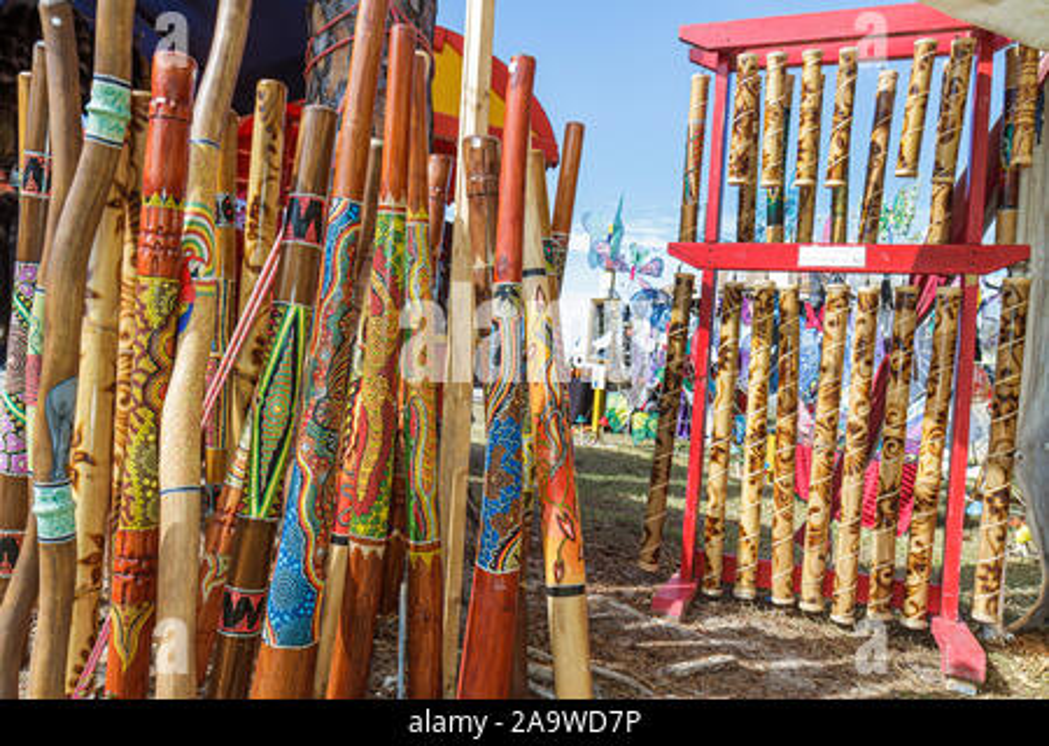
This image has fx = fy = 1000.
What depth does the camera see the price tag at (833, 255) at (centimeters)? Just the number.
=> 248
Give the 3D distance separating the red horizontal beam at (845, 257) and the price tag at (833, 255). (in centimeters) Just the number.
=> 3
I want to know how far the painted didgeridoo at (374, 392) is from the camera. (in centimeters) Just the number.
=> 156
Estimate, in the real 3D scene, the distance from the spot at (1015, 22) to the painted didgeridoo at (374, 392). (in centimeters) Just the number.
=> 152
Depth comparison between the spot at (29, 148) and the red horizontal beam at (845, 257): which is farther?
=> red horizontal beam at (845, 257)
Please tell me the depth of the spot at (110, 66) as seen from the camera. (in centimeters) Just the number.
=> 141
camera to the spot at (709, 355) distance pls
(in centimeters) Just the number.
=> 266
